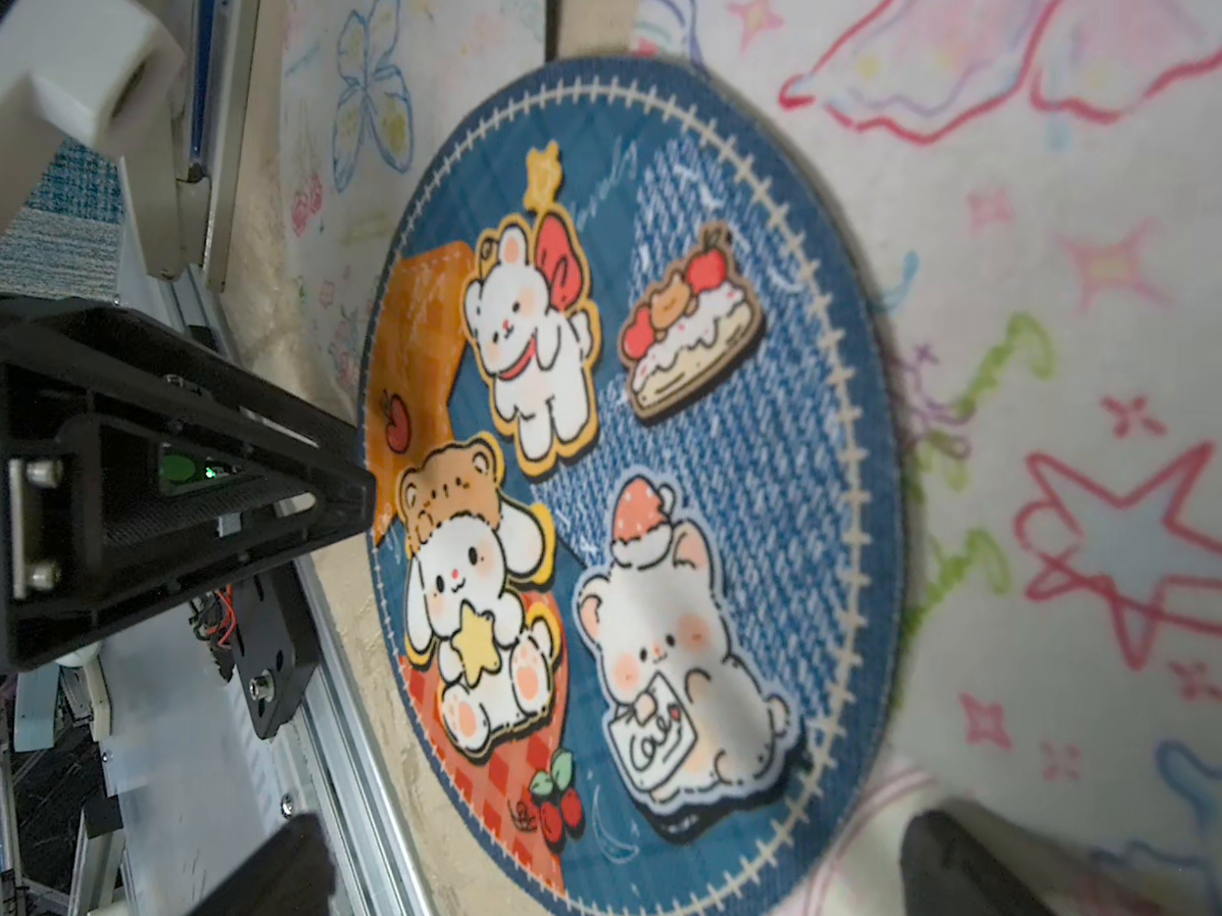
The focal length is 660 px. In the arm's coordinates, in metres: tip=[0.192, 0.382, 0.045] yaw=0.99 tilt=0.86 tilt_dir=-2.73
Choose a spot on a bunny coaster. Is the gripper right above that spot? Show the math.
Bunny coaster: pixel (632, 447)
Where the gripper would land: (757, 779)
Offset right in the picture ≈ -0.030 m
Offset up in the picture ≈ 0.057 m
Picture right, in the arm's axes = (cos(yaw), sin(yaw)) = (cos(0.99), sin(0.99)) = (0.549, 0.836)
Picture up, in the arm's axes = (-sin(yaw), cos(yaw)) = (-0.836, 0.549)
Move = offset right · picture right + offset up · picture up = -0.030 · (0.549, 0.836) + 0.057 · (-0.836, 0.549) = (-0.064, 0.006) m
Goal = tip + move = (0.192, 0.382) + (-0.064, 0.006) = (0.128, 0.388) m
Distance to move = √((-0.064)² + 0.006²) = 0.064 m
Lined up (within 0.02 m)? 0.064 ≥ 0.02, so no
